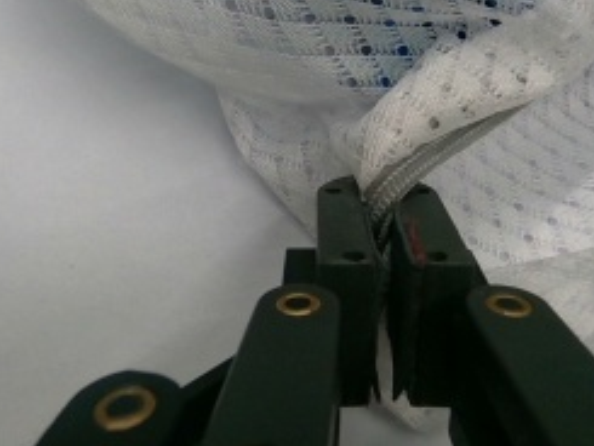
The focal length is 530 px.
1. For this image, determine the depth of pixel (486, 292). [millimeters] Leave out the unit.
69
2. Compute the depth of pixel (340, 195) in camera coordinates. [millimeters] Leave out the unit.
93
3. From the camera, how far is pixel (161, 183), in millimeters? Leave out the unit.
121
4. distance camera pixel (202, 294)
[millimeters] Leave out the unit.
110
